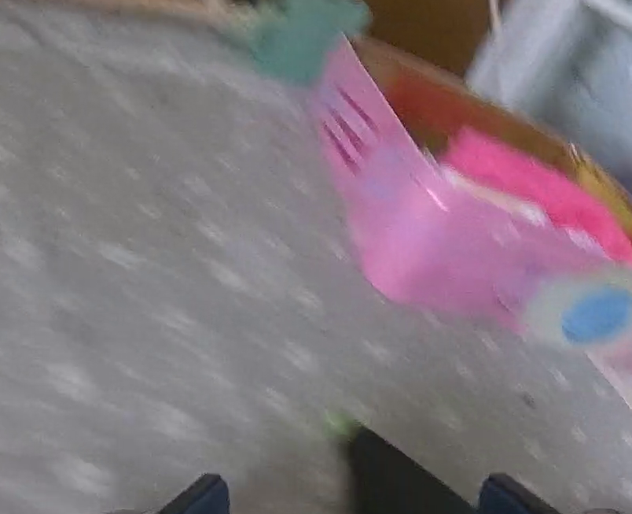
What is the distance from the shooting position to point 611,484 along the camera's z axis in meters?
0.239

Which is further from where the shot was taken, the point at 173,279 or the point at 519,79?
the point at 519,79

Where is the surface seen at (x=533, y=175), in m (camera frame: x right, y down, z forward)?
(0.180, -0.072, 0.467)

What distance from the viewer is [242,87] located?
0.465m

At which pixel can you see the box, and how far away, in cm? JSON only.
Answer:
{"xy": [474, 218], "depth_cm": 25.7}

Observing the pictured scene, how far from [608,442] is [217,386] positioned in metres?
0.204

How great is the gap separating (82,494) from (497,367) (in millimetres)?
202

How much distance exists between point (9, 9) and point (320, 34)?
267 millimetres

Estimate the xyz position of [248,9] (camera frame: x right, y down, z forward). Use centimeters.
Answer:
(-6.5, -22.9, 50.2)

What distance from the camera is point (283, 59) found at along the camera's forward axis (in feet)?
1.680

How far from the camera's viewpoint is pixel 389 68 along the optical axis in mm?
497

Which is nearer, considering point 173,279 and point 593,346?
point 173,279

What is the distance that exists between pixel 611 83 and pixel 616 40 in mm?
53

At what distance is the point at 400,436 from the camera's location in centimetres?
20.6

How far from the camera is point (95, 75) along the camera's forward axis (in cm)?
37.6

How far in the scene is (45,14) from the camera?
412mm

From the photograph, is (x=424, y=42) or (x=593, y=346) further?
(x=424, y=42)

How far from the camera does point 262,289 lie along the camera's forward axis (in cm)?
24.4
